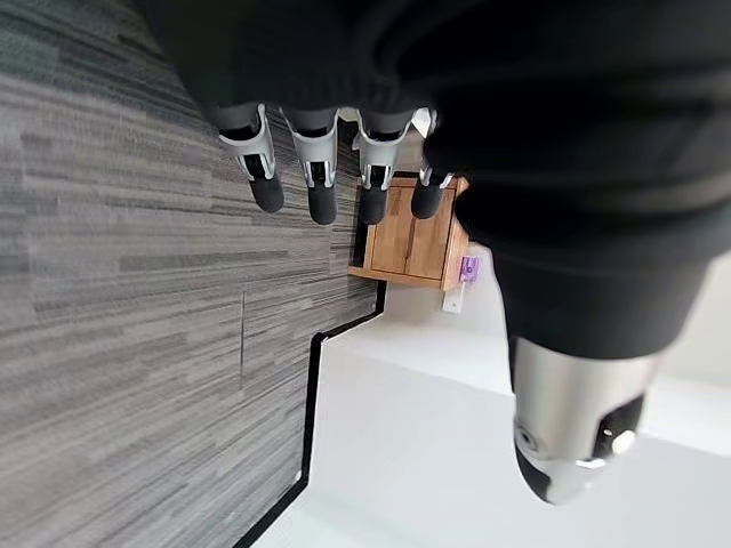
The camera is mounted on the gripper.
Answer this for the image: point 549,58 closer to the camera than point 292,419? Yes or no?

Yes

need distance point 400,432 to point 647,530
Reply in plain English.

Somewhere around 65.3 cm.

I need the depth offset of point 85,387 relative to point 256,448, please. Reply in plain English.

My estimate is -45.8 cm.

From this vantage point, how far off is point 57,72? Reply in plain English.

Maybe 48.3 cm.

